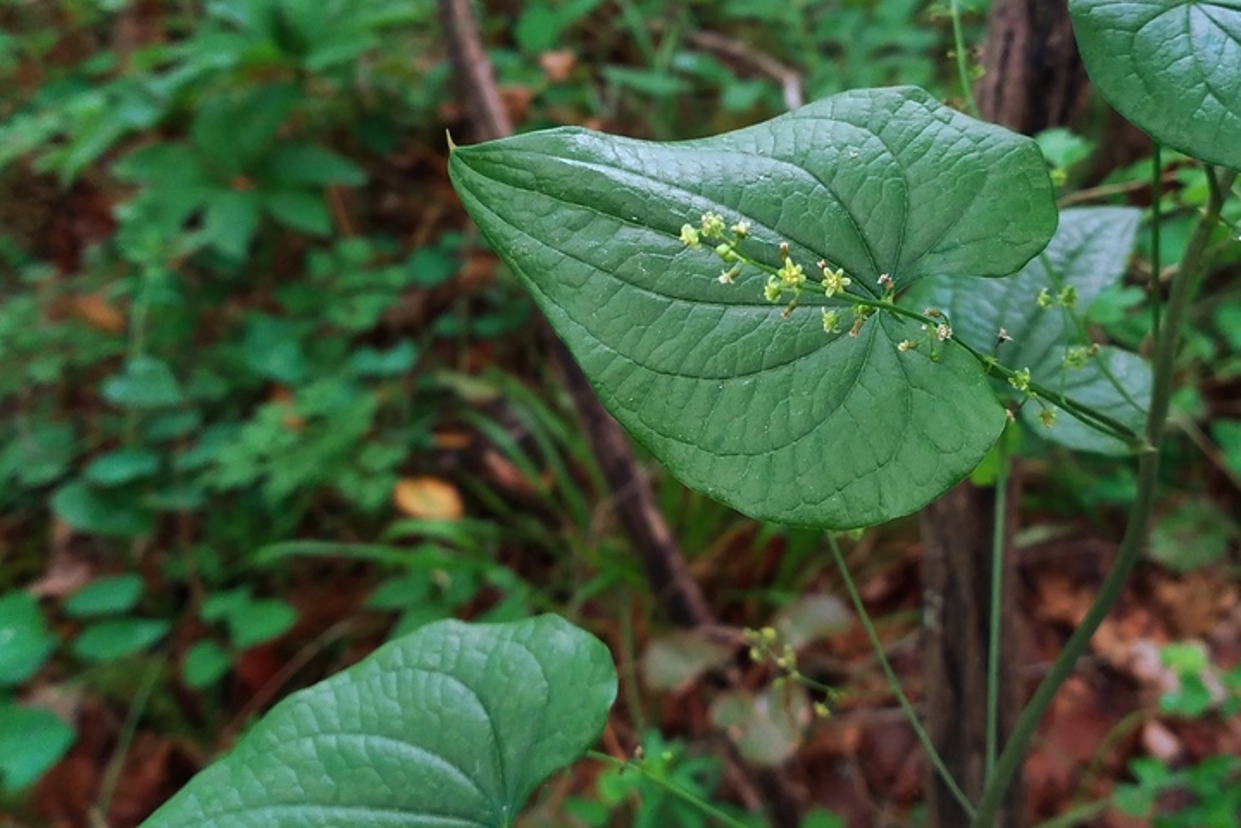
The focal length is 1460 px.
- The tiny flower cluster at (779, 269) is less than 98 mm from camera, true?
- nope
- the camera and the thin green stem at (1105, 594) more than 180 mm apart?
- yep
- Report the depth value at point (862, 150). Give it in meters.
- 0.209 m
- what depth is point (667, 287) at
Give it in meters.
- 0.196 m
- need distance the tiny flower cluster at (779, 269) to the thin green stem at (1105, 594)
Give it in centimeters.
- 9.3 cm
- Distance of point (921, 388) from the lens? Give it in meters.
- 0.197 m
